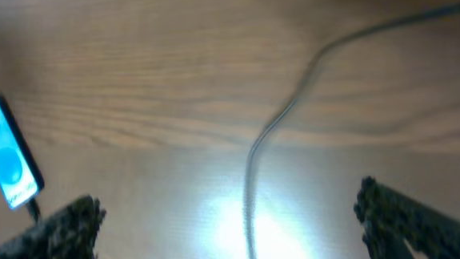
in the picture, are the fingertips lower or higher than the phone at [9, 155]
lower

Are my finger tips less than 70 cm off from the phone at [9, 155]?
yes

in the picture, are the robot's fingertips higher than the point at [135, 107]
no

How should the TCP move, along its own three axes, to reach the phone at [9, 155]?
left by 30.3 cm, down by 13.9 cm, forward by 23.9 cm

